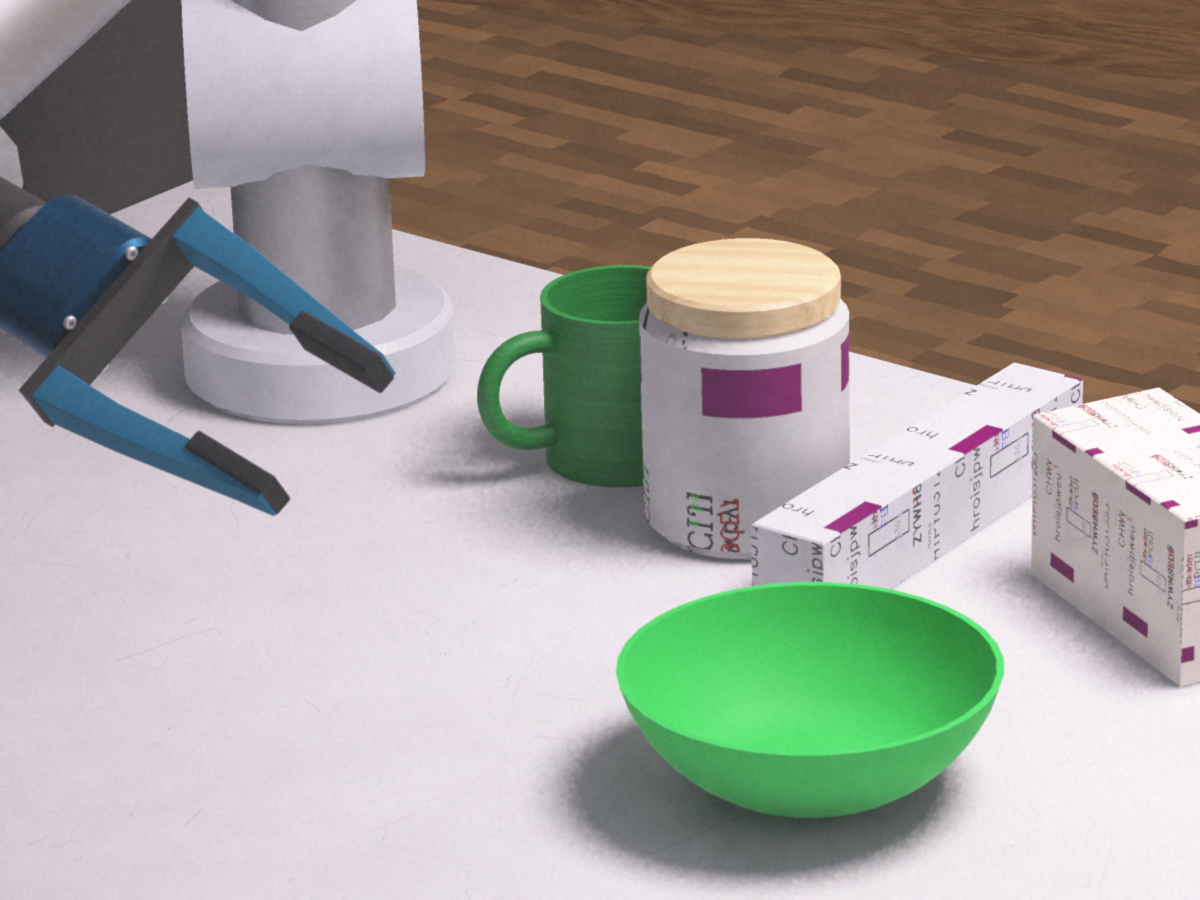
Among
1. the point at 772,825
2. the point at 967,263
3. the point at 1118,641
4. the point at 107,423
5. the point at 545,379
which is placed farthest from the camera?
the point at 967,263

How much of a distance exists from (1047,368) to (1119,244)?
302 mm

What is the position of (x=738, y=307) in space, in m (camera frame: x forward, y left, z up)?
(1.837, -0.058, 0.059)

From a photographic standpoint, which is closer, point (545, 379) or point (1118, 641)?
point (1118, 641)

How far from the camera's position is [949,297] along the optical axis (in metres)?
3.91

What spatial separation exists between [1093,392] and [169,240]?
2.18 metres

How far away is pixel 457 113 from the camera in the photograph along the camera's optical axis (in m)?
4.40

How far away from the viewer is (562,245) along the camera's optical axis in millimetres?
4052

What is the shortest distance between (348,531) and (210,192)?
0.44 metres

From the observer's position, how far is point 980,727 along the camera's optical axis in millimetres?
1664

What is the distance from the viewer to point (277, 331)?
2.04 meters

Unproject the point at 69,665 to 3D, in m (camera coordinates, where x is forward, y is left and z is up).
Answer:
(1.810, 0.218, -0.088)

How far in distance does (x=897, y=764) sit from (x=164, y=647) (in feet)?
1.15

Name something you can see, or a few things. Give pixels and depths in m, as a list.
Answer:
- mug (581,377): 1.941 m
- bowl (810,693): 1.741 m

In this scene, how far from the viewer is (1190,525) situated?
68.26 inches

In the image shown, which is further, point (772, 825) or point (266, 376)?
point (266, 376)

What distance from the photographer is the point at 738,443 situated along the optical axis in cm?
185.7

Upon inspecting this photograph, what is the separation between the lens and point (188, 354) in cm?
205.8
